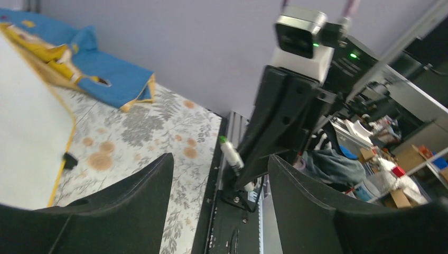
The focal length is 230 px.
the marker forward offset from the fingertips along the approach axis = 24 mm.
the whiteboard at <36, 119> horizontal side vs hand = Left.
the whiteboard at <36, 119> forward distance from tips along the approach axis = 159 mm.
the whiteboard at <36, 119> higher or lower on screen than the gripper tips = Higher.
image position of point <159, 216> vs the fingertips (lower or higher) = Lower.
